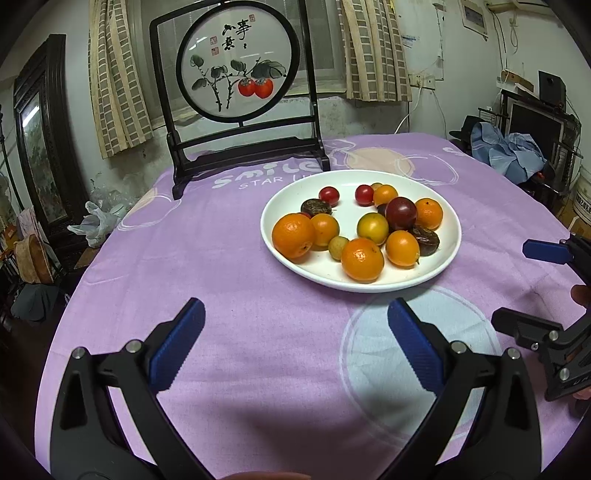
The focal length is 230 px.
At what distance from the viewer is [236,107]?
0.438 m

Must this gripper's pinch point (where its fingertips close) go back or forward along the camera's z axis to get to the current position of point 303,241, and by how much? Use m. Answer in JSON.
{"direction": "forward", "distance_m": 0.091}

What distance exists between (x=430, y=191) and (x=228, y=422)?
0.373 m

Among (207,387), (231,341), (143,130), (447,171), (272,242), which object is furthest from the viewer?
(143,130)

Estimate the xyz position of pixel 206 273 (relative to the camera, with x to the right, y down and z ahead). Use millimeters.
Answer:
(-107, 47, 257)

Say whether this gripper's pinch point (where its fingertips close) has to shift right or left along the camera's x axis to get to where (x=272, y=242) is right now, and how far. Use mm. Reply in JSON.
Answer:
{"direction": "left", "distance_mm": 23}

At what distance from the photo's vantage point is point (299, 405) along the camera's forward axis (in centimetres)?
13.5

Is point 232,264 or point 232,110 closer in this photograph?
point 232,264

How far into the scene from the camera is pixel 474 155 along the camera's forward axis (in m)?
0.831

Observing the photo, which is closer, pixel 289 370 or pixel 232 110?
pixel 289 370

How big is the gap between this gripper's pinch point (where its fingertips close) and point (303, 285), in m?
0.103

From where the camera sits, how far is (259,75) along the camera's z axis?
383 millimetres

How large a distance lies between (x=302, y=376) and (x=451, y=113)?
155.5 cm

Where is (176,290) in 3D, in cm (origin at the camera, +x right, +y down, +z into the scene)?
(-14.1, 6.6, 23.7)

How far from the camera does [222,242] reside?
11.99 inches

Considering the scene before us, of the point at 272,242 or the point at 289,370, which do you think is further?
the point at 272,242

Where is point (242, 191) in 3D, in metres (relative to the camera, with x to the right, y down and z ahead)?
(-0.100, -0.080, 0.413)

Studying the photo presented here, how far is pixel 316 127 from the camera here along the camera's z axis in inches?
18.54

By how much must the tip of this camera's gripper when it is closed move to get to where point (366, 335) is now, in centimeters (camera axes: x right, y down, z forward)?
(6.3, 5.4, 4.7)

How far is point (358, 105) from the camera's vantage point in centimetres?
100.3

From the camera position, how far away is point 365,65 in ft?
2.333

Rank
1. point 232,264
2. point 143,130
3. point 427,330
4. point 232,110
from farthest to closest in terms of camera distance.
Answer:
point 143,130, point 232,110, point 232,264, point 427,330

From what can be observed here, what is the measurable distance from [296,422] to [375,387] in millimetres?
65

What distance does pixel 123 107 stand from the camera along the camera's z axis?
73.7cm

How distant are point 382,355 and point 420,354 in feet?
0.345

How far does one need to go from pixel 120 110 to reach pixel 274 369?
122.4 cm

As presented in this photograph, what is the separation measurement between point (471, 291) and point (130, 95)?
1.341 meters
